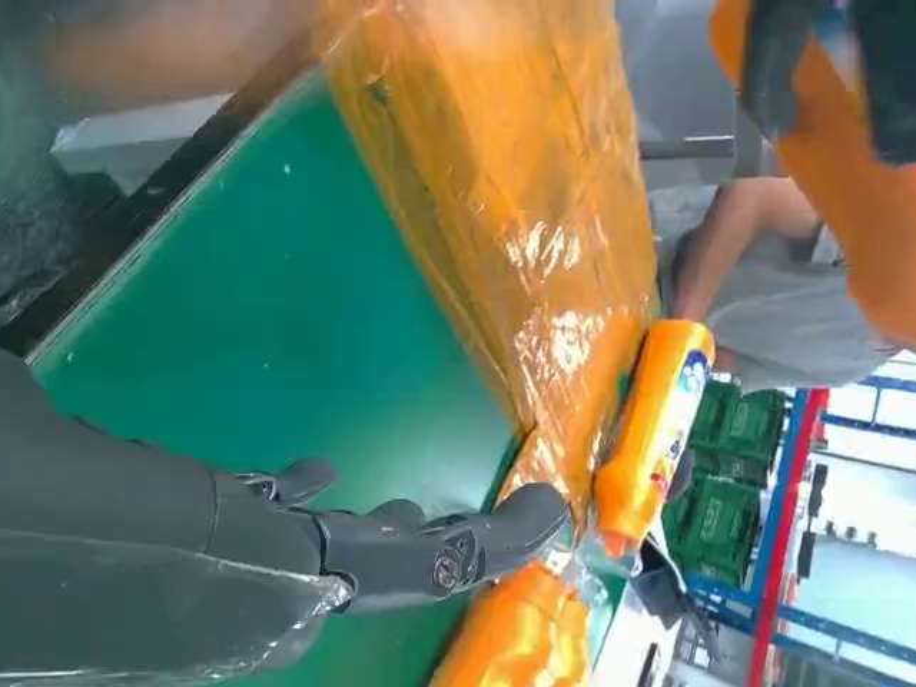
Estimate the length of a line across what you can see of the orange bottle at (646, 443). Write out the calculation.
Physical size ~ 26.3 cm
Edges: (607, 552), (691, 322)
Size in pixels = sqrt((691 - 607)**2 + (552 - 322)**2) = 245 px
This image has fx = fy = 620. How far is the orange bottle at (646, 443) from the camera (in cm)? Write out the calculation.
Distance = focal length * physical size / size in pixels = 620 * 26.3 / 245 = 66.6 cm
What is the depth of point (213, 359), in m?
0.25
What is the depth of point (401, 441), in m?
0.37
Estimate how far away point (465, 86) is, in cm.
35.6
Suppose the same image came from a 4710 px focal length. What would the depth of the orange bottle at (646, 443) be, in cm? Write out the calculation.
Distance = focal length * physical size / size in pixels = 4710 * 26.3 / 245 = 505.6 cm
